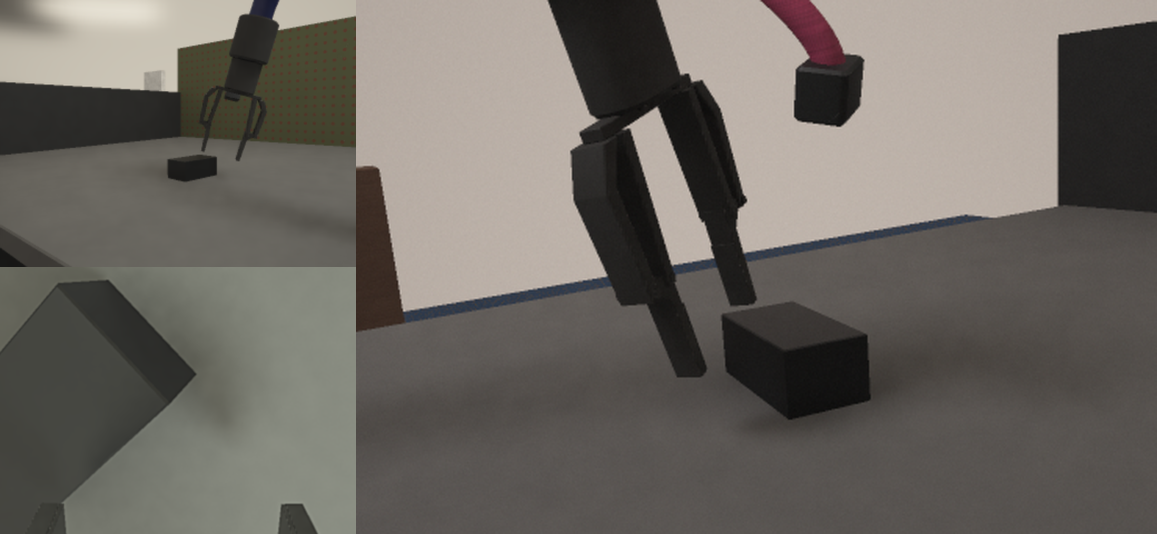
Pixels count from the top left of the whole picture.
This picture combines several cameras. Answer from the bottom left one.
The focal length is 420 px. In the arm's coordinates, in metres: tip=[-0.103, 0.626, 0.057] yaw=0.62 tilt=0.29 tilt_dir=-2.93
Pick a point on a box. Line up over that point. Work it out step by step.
Box: at (52, 409)
Where the gripper would land: (203, 457)
Gap right in the picture ~ -0.044 m
Gap up in the picture ~ 0.029 m
Picture right, in the arm's axes = (cos(yaw), sin(yaw)) = (cos(0.62), sin(0.62)) = (0.814, 0.581)
Picture up, in the arm's axes = (-sin(yaw), cos(yaw)) = (-0.581, 0.814)
Move = gap right * picture right + gap up * picture up = -0.044 * (0.814, 0.581) + 0.029 * (-0.581, 0.814) = (-0.053, -0.002) m
Target = tip + move = (-0.103, 0.626) + (-0.053, -0.002) = (-0.156, 0.624) m
Length of the move = sqrt((-0.053)**2 + (-0.002)**2) = 0.053 m
Lined up to begin with (within 0.02 m)? 0.053 >= 0.02, so no
